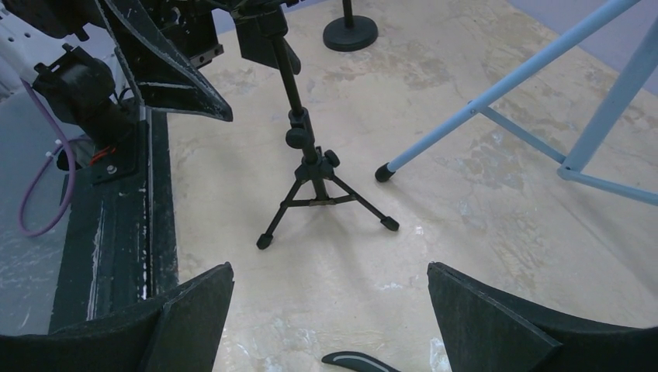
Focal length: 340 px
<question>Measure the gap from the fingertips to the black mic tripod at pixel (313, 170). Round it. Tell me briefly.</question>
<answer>It's 9 inches.</answer>
